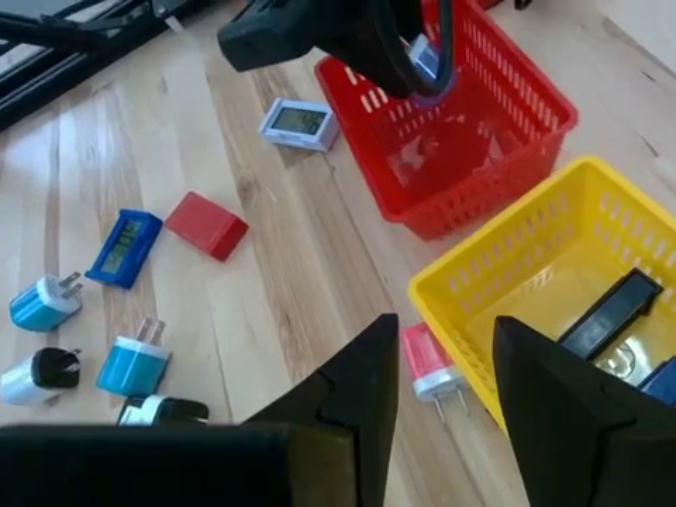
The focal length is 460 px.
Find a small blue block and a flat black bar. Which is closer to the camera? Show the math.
Small blue block: pixel (669, 379), depth: about 19.1 cm
Flat black bar: pixel (606, 316), depth: about 21.2 cm
Comparison: 19.1 < 21.2
Closer to the camera: small blue block
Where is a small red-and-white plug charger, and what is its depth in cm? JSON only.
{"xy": [430, 369], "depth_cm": 23.0}
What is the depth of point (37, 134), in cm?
50.2
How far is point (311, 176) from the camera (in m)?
0.35
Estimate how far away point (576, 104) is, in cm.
30.7
